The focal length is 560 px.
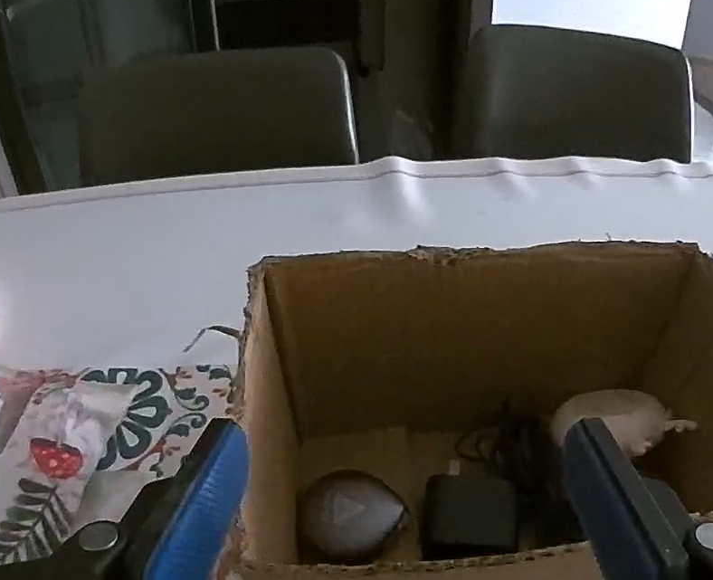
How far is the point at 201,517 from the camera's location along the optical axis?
0.307 ft

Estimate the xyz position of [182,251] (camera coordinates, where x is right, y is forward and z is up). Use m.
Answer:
(-0.170, 0.523, 0.037)

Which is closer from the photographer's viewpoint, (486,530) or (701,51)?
(486,530)

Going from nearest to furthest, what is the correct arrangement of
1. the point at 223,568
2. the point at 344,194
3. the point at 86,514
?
the point at 223,568 < the point at 86,514 < the point at 344,194

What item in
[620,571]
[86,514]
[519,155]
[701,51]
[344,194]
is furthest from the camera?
[701,51]

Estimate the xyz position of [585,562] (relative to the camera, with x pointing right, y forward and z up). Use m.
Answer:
(0.074, 0.158, -0.091)

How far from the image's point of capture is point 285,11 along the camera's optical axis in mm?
2208

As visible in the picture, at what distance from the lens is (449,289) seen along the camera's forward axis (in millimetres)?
267

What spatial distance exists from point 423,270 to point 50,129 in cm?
170.0

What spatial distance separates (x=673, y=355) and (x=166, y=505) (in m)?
0.30

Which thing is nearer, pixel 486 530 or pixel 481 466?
pixel 486 530

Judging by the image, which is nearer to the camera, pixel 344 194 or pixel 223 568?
pixel 223 568

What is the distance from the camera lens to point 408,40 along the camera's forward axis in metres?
1.53

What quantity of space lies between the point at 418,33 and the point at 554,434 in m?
1.48

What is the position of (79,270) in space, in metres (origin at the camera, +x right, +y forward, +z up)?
(-0.278, 0.508, 0.018)

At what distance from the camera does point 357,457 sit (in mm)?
335

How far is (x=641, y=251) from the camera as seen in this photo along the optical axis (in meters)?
0.26

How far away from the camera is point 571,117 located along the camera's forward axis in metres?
0.77

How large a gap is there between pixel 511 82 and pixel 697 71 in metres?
3.23

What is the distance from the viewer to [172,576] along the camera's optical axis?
0.08 metres

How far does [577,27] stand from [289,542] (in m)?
1.47

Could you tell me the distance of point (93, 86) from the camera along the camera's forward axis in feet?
2.11

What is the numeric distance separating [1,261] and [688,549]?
0.64m
